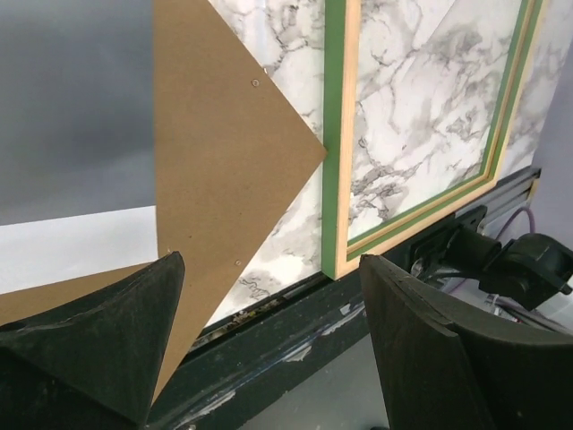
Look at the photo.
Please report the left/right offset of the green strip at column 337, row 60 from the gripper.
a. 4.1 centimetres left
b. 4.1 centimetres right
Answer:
b
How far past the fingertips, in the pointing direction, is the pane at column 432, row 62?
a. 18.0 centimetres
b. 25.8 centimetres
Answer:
b
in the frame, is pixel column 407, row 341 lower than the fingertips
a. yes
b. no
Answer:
a
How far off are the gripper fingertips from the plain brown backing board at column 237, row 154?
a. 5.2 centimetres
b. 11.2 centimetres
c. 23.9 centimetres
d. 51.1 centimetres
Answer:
b
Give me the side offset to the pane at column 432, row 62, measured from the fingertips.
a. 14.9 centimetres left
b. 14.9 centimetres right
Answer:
b
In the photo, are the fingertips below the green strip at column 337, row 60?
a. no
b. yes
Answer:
b
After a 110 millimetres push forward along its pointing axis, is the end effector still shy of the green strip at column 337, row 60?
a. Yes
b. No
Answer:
a
